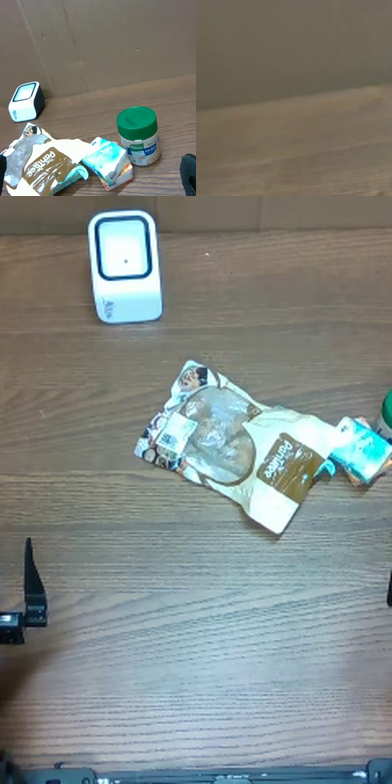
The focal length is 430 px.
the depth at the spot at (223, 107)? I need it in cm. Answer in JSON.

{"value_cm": 73.3}

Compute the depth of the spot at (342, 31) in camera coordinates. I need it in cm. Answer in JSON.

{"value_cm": 62.1}

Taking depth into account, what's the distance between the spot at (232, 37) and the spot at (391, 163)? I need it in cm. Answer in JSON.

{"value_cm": 33.9}

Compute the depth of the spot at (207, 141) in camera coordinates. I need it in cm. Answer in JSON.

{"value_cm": 59.4}

